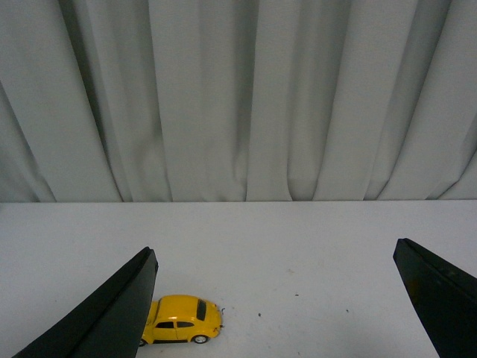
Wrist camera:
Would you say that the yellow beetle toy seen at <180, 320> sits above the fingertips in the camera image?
No.
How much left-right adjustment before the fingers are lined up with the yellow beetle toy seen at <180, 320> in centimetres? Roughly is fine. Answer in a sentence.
The left/right gap between the gripper fingers and the yellow beetle toy seen at <180, 320> measures 7 cm to the left.
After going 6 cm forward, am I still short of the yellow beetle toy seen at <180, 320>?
yes
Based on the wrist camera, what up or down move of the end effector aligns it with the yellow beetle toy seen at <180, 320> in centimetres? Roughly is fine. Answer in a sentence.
In the tool frame, the up-or-down offset from the tool line to the yellow beetle toy seen at <180, 320> is 21 cm down.
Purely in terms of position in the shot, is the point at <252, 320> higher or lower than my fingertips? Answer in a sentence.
In the shot, the point at <252, 320> appears lower than the fingertips.
